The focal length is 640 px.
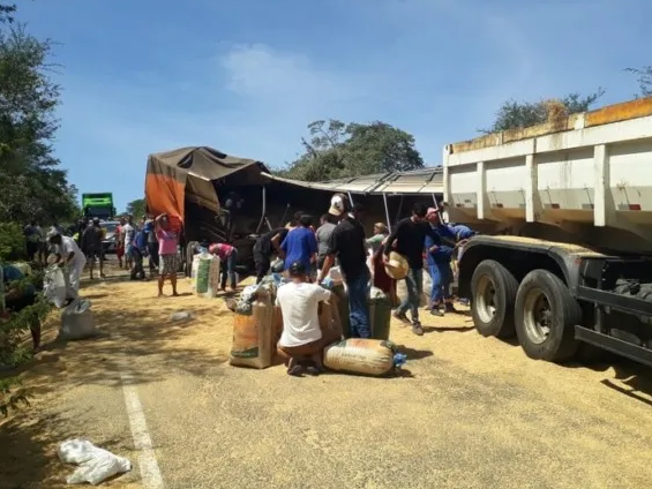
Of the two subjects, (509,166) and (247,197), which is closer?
(509,166)

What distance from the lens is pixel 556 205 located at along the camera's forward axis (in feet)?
22.0

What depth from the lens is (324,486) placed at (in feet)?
12.6

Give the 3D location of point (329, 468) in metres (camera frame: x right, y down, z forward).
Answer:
(0.02, 1.44, 4.07)

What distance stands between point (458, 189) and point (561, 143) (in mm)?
2626

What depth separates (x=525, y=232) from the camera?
8.14 metres

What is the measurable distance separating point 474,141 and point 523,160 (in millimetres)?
1178

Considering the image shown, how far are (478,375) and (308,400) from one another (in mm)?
1851

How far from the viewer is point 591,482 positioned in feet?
12.5

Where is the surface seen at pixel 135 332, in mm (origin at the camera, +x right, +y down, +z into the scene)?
(-2764, 1282, 9267)

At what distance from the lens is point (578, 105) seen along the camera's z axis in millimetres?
26222

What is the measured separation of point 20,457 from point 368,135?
3660cm

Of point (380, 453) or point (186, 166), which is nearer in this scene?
point (380, 453)

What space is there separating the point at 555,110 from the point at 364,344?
132 inches

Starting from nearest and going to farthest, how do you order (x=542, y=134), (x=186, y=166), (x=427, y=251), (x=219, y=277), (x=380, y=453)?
(x=380, y=453), (x=542, y=134), (x=427, y=251), (x=219, y=277), (x=186, y=166)

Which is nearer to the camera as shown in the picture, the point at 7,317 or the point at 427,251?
the point at 7,317

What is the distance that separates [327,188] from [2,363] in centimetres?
1110

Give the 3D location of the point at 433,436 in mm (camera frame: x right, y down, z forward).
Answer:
(776, 1388, 4589)

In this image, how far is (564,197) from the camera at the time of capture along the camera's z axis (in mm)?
6517

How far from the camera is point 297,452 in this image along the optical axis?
171 inches

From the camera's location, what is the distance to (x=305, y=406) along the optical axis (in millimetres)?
5351

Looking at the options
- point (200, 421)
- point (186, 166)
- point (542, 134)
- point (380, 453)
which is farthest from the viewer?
point (186, 166)

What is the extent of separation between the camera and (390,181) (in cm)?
1590
